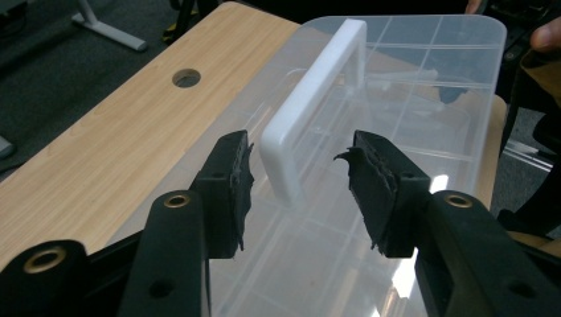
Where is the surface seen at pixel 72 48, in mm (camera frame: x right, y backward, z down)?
(-1097, -1505, -582)

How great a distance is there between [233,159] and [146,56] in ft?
5.447

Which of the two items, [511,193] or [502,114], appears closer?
[502,114]

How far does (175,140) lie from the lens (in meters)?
0.433

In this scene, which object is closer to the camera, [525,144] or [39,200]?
[39,200]

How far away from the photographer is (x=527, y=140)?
1241 mm

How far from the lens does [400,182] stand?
0.253 feet

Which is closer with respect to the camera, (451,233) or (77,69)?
(451,233)

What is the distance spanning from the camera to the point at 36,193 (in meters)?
0.382

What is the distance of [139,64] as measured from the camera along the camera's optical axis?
146.8 centimetres

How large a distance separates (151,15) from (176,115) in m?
1.574

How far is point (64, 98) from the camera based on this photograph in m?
1.328

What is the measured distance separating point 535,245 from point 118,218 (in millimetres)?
577

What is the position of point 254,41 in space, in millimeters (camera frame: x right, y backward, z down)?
(-49, -568, -231)

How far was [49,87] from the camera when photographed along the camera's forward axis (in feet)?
4.445

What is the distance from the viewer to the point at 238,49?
1.813 feet

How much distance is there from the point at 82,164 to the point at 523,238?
25.81 inches

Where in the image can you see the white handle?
(311, 99)
